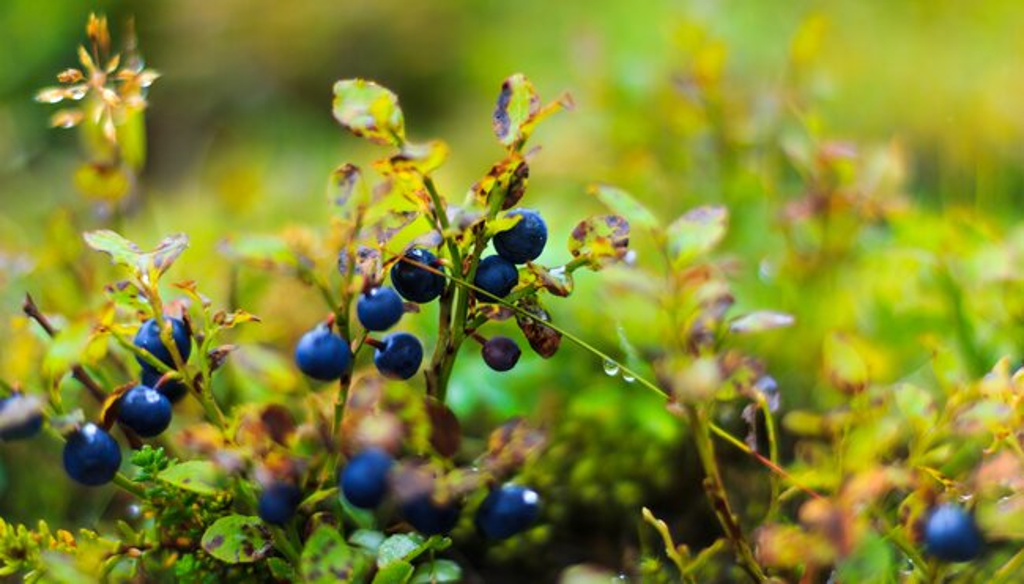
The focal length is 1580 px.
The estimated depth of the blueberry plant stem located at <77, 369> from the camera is 21 cm.
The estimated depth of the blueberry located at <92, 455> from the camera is 20 cm.
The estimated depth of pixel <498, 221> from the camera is 20 cm.
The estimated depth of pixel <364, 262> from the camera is 20 cm.
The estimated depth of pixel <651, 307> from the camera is 22 cm.
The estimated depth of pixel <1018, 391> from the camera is 20 cm.
